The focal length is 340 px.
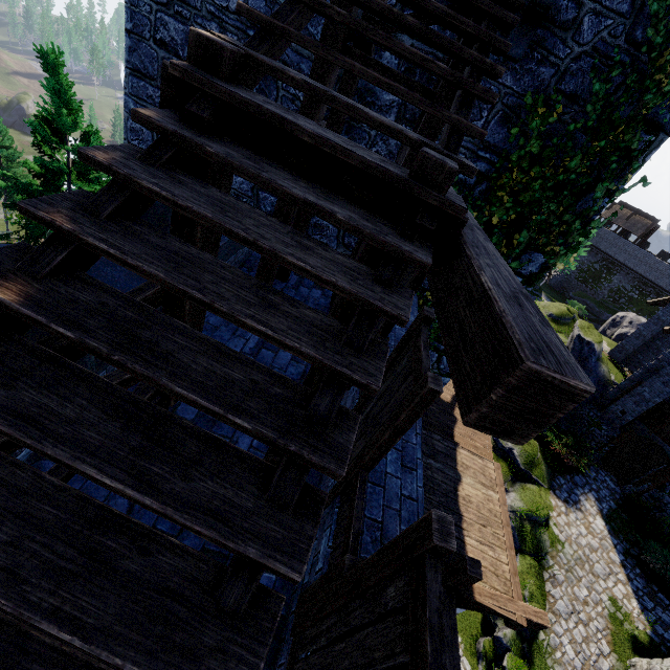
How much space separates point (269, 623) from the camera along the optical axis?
46.8 inches

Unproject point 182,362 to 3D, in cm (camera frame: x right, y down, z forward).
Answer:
(-65, 12, 142)

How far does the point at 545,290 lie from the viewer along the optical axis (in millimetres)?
50656

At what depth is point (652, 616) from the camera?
41.5 ft

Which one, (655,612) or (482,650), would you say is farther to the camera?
(655,612)

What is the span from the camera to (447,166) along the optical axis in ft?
6.01

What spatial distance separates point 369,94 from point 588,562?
18.5 metres

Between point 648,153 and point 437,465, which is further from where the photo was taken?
point 437,465

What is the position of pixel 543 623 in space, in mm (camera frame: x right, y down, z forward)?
(4537, 6265, 7277)

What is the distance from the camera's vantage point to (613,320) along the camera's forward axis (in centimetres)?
3384

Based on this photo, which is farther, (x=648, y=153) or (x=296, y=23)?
(x=648, y=153)

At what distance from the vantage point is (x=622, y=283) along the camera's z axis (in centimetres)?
4856

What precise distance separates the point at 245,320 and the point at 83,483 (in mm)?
3417

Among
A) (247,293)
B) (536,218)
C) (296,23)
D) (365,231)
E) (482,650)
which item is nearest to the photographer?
(247,293)

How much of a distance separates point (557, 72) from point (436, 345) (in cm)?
546

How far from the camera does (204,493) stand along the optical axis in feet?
4.09

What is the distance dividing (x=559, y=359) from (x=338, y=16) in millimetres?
2653

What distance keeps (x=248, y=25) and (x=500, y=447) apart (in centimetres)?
1844

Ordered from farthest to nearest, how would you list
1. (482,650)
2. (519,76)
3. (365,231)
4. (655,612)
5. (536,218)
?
(655,612) > (482,650) > (536,218) > (519,76) > (365,231)

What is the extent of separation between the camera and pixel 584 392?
115cm

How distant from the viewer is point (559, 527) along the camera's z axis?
568 inches

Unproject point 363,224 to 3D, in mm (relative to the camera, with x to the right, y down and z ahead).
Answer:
(158, -605, 1834)

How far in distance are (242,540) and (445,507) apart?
8.78 metres
